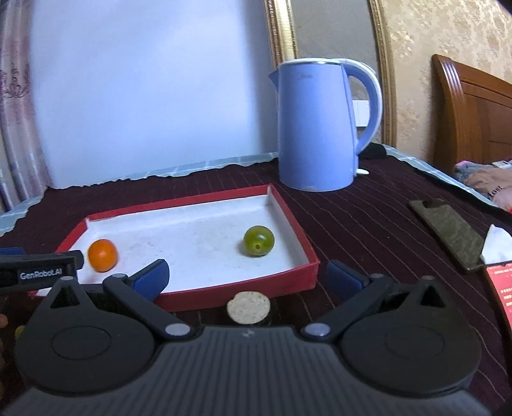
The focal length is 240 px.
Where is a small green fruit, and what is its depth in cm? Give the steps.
Position in the image: (258, 239)
Endpoints: (243, 240), (274, 240)
Size in pixels = 274 - 243 = 31 px
Actual size ~ 3.4 cm
Depth = focal length * actual size / size in pixels = 240 * 3.4 / 31 = 26.3 cm
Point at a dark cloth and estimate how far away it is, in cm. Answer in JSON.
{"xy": [363, 224], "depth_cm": 28.9}
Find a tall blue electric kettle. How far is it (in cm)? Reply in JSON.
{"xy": [319, 148], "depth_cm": 38.1}
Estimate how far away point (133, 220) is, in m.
0.348
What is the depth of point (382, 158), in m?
0.512
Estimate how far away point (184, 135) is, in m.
0.862
